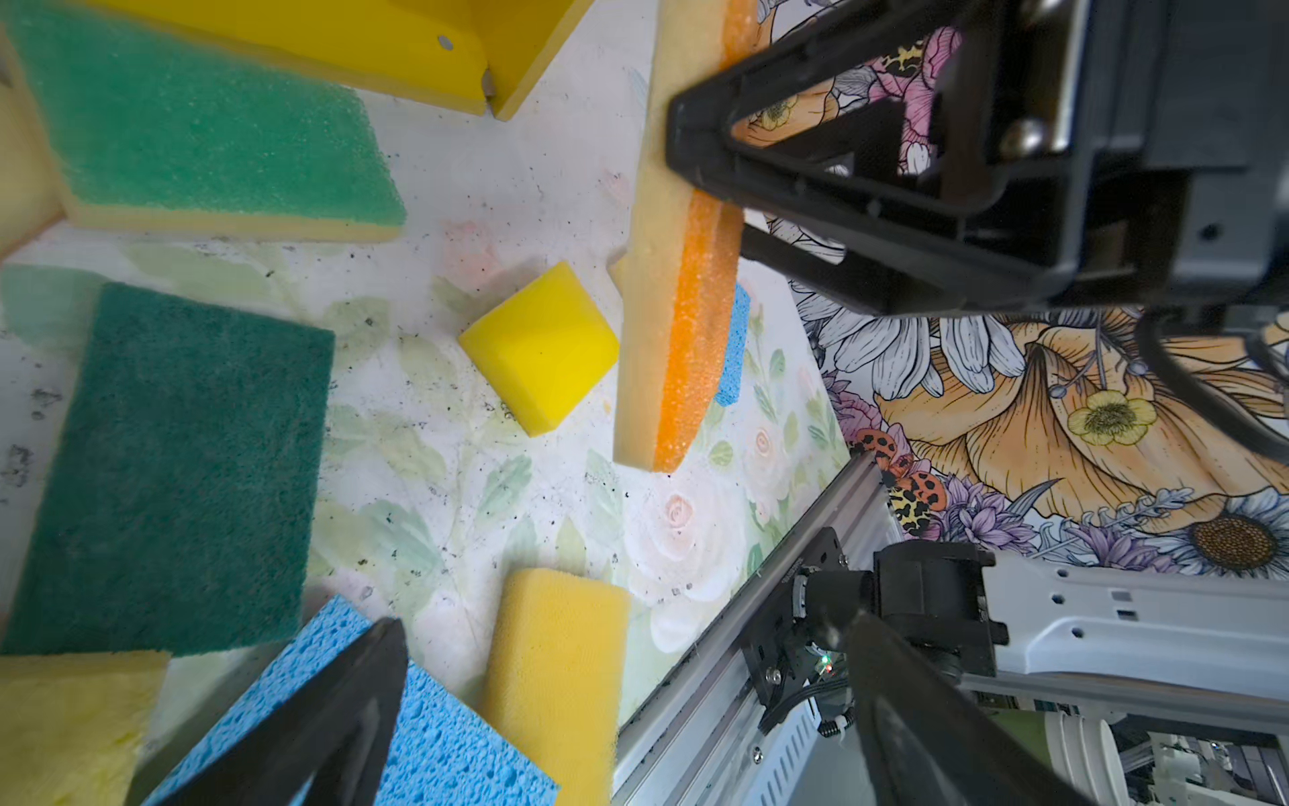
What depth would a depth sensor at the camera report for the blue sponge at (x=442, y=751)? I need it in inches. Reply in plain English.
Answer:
The blue sponge at (x=442, y=751) lies at roughly 6.9 inches from the camera.
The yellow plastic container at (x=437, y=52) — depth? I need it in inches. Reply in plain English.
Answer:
The range from the camera to the yellow plastic container at (x=437, y=52) is 11.3 inches.
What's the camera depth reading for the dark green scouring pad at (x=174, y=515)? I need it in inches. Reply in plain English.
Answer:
The picture puts the dark green scouring pad at (x=174, y=515) at a depth of 6.0 inches.
